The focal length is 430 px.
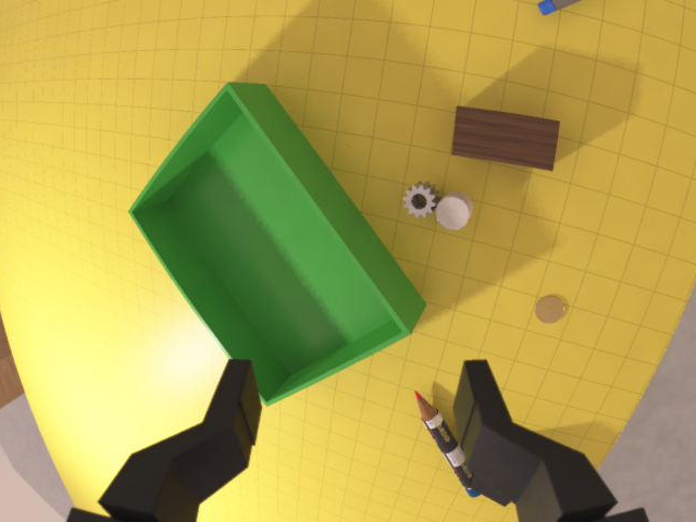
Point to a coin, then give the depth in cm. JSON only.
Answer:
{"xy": [549, 309], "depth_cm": 32.1}

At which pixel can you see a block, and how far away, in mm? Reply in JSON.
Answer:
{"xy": [505, 137], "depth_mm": 267}

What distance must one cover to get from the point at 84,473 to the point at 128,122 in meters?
0.930

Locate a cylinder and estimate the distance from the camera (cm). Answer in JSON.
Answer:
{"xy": [454, 210], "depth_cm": 30.5}

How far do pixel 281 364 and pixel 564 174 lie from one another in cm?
32.8

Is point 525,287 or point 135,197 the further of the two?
point 135,197

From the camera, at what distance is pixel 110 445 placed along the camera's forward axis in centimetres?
71.8

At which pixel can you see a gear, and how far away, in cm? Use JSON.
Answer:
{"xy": [418, 203], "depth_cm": 32.9}

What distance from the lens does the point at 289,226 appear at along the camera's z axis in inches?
15.24

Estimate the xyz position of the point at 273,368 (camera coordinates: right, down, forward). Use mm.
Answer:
(-77, 110, 432)

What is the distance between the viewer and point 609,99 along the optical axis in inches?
10.07

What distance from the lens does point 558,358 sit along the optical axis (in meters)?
0.332

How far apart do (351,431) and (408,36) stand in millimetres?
389

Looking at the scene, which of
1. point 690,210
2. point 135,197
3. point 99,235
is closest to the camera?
point 690,210

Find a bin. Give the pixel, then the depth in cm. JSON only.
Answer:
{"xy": [272, 247], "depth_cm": 40.2}

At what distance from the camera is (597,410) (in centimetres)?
33.1

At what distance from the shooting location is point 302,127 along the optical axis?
355 mm

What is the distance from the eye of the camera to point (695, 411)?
2.765 ft

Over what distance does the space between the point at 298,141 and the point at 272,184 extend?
0.055m

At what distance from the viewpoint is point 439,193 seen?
329 mm

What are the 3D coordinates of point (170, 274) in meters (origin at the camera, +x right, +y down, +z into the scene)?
(-0.173, 0.013, 0.396)

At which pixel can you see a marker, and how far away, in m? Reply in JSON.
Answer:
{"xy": [446, 443], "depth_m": 0.382}

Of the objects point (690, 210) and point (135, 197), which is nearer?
point (690, 210)
